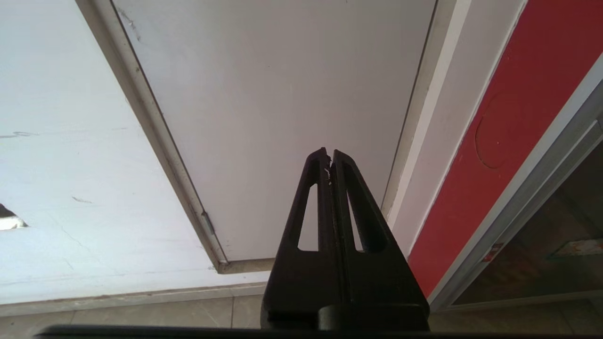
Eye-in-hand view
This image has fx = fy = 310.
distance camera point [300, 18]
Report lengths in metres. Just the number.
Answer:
0.501
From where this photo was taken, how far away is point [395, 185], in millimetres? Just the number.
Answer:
806
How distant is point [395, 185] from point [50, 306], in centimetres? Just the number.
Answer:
139.7
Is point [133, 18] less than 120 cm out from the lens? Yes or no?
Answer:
yes
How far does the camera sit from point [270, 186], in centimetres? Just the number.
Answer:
80.8
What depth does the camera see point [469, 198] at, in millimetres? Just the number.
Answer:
638
